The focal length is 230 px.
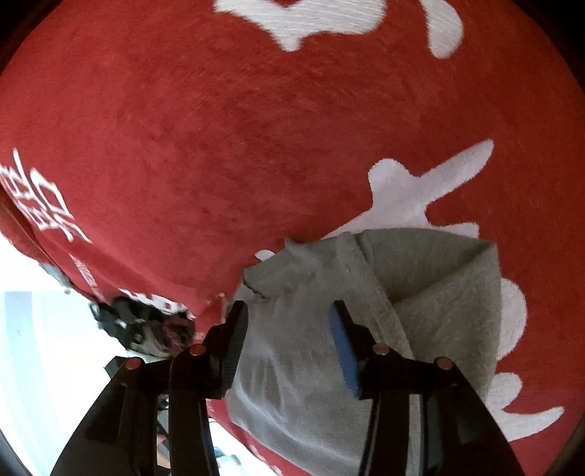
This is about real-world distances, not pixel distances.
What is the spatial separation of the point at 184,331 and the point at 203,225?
0.672 metres

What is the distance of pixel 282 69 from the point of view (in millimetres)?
86

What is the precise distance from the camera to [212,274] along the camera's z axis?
1.106ft

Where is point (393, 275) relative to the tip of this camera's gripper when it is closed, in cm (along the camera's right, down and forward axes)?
(7.5, -1.8, 1.9)

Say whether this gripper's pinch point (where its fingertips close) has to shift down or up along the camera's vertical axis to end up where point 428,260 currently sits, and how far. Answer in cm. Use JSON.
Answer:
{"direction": "up", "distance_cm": 2.9}

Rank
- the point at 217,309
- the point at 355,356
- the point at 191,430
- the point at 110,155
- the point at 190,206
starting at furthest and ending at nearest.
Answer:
the point at 217,309 > the point at 190,206 > the point at 110,155 > the point at 355,356 > the point at 191,430

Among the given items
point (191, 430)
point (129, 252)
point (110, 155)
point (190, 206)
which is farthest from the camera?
point (129, 252)

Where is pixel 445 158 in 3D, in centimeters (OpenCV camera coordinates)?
(11.6, -6.6, 12.4)

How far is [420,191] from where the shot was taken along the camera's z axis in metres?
0.144

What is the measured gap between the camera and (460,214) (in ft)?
0.383

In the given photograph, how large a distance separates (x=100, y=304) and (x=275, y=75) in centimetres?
96.4

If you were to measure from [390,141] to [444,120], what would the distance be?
4.6 cm

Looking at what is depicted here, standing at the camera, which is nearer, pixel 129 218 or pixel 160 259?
pixel 129 218

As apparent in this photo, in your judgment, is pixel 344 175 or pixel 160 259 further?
pixel 160 259

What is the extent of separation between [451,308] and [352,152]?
0.124 metres

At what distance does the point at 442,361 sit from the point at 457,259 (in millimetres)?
72

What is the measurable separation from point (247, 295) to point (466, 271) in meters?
0.301

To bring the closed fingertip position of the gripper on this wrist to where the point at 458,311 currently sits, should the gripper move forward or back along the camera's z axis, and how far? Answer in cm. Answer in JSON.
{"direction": "back", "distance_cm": 2.6}

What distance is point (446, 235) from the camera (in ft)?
0.384

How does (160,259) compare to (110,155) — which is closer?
(110,155)

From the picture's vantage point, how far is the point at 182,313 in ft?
2.406

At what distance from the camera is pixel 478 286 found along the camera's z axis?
0.094m

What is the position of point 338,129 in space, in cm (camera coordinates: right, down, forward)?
(3.3, -7.6, 12.6)

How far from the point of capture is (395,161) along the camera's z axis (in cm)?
15.3

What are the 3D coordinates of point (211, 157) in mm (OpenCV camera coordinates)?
(-52, -63, 140)

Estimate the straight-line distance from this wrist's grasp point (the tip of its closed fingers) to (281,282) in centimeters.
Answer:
14.4

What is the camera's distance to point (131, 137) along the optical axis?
12.0 centimetres
